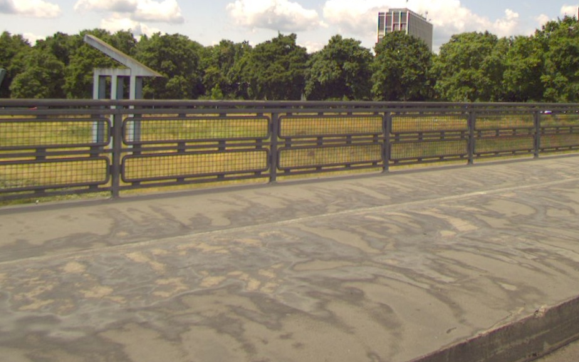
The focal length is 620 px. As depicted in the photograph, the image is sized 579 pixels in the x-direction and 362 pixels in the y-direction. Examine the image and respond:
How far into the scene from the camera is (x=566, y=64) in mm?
73661

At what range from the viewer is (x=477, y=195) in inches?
306

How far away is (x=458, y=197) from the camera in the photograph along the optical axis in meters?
7.62

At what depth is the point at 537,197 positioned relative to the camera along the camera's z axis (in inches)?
307

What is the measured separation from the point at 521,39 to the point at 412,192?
77026 millimetres

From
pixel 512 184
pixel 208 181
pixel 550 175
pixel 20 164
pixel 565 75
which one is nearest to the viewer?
pixel 20 164

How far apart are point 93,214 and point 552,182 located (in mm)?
32312

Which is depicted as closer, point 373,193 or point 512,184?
point 373,193

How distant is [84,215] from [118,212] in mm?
2703

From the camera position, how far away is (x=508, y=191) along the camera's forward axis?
815cm

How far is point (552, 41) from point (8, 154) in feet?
261

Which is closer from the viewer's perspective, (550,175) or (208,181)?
(208,181)

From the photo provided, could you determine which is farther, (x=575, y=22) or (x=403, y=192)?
(x=575, y=22)

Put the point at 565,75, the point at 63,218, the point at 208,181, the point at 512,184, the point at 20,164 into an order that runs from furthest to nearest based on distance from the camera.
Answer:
the point at 565,75 → the point at 63,218 → the point at 512,184 → the point at 208,181 → the point at 20,164

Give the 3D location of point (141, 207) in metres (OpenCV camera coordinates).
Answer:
(-9.28, 1.51, 39.25)

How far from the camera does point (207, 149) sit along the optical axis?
7.49 meters

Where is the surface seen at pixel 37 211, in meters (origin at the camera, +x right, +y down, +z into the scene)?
(-15.06, 1.70, 37.53)

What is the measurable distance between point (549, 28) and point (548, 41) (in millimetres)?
1708

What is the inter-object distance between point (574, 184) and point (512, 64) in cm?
7426

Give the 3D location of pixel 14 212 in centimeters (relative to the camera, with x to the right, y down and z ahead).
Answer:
(-1695, 184, 3871)

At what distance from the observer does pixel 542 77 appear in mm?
77575

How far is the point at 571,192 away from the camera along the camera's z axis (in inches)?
323

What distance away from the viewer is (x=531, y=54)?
257 ft
